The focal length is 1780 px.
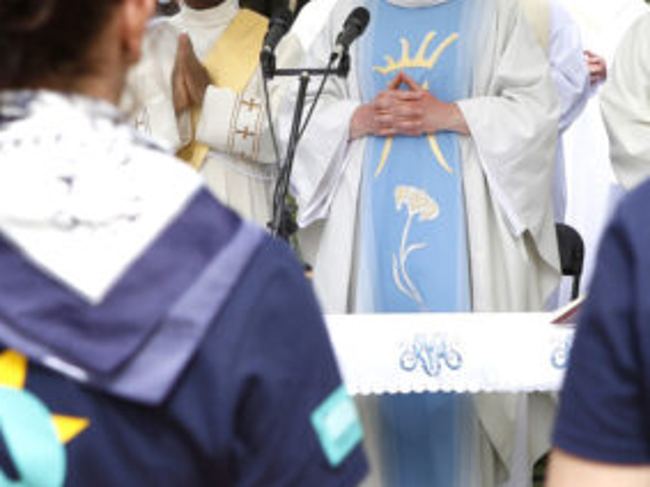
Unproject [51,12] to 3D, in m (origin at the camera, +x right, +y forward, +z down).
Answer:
(-0.24, 1.56, -0.20)

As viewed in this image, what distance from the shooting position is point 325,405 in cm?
160

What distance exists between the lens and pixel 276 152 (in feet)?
18.5

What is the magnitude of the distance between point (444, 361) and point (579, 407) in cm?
286

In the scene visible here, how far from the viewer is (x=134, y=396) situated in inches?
60.1

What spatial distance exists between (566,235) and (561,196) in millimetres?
1717

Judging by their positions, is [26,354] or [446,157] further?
[446,157]

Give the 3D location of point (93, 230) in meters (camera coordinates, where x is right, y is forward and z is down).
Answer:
(-0.20, 1.56, -0.01)

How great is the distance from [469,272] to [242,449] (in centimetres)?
411

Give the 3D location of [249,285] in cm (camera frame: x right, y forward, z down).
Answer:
(-7, 156, 4)

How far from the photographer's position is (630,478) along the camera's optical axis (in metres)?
1.64

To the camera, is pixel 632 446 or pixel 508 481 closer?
pixel 632 446

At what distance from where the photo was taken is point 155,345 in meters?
1.54

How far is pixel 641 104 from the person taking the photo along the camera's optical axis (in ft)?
18.7

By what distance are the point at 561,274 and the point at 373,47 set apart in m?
1.00

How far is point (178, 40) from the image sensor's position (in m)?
5.75

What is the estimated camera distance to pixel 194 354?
154cm

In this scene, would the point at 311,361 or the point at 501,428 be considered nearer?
the point at 311,361

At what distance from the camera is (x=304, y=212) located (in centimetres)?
577

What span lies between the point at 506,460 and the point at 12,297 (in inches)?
167

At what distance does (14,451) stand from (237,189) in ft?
14.3
